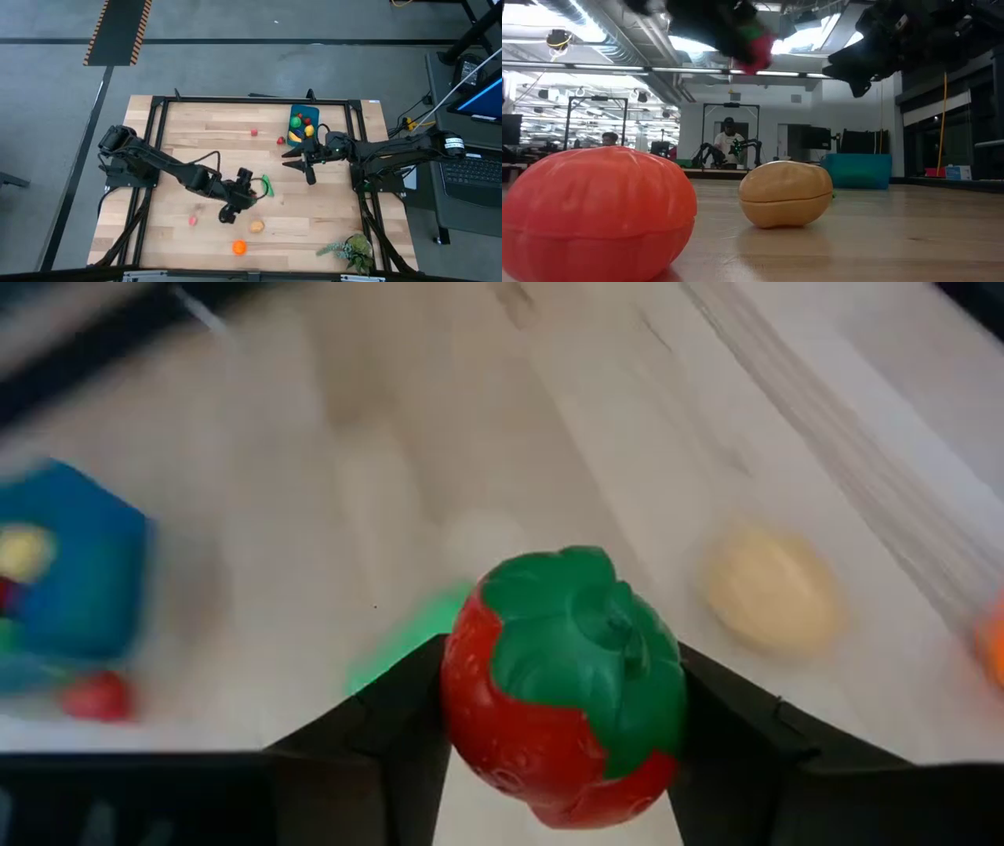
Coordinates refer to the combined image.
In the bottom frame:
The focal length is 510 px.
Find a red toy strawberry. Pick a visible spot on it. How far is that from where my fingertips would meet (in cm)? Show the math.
Where the fingertips would meet: pixel (554, 656), depth ~ 11.0 cm
Red toy strawberry: pixel (564, 693), depth ~ 7.1 cm
Forward = object depth - fingertip depth = 7.1 - 11.0 = -3.9 cm
Right of the fingertips ~ -0.2 cm
Down from the fingertips ~ -0.2 cm
Distance = sqrt(forward**2 + right**2 + down**2) = sqrt((-3.9)**2 + (-0.2)**2 + (-0.2)**2) = 3.9 cm
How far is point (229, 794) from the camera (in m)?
0.04
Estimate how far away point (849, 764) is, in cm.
5.7
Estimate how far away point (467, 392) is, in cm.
31.5
